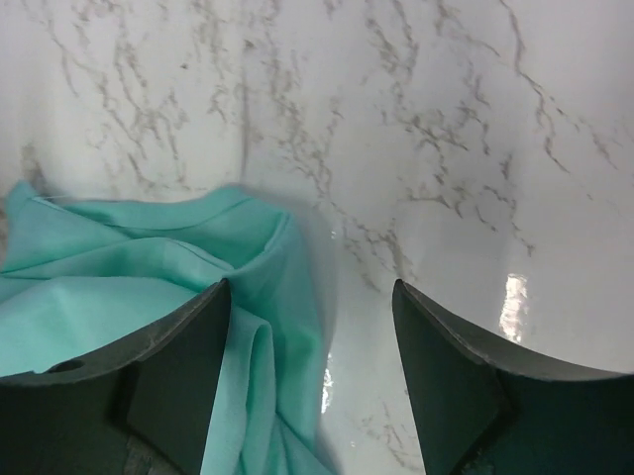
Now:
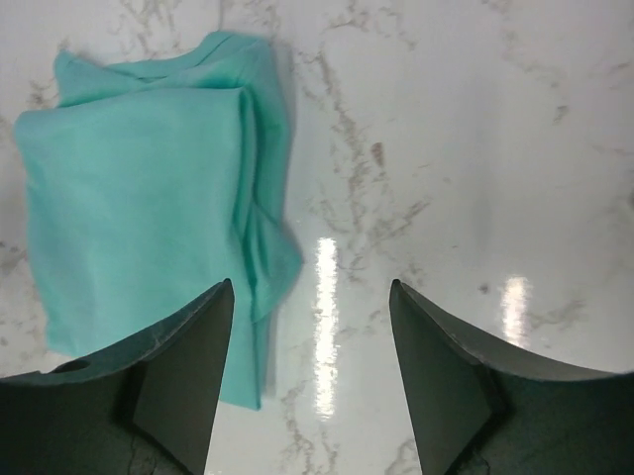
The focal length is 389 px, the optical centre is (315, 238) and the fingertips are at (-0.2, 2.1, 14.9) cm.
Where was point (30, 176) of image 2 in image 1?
out of view
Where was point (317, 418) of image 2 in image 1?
out of view
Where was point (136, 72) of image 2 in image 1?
[120, 219]
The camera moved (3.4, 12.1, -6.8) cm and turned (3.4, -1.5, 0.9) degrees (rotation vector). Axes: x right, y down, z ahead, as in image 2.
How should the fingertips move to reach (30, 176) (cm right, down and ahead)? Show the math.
In image 1: out of view, so can't triangulate
Depth ≈ 29.0 cm
Right of the camera ≈ -21.6 cm
Down from the camera ≈ -4.7 cm
Offset = (right, down, depth) - fingertips = (-21.6, -4.7, 29.0) - (-0.2, 2.1, 14.9) = (-21.4, -6.8, 14.1) cm
Would the fingertips close on that exact spot? no
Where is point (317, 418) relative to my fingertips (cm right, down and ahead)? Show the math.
In image 1: out of view, so can't triangulate
Depth ≈ 24.8 cm
Right of the camera = (x - centre x) * depth / focal length = (317 - 315) * 24.8 / 389 = 0.1 cm
Down from the camera = (y - centre y) * depth / focal length = (418 - 238) * 24.8 / 389 = 11.5 cm
Offset = (right, down, depth) - fingertips = (0.1, 11.5, 24.8) - (-0.2, 2.1, 14.9) = (0.3, 9.4, 9.9) cm
Would the fingertips close on that exact spot? no
